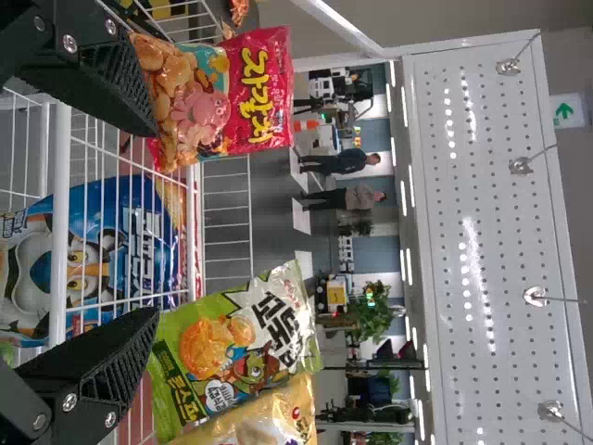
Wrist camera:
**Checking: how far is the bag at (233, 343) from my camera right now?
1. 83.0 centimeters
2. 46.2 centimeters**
2

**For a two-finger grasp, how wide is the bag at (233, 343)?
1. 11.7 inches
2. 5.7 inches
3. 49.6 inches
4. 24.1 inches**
2

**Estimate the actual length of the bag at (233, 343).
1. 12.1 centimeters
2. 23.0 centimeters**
2

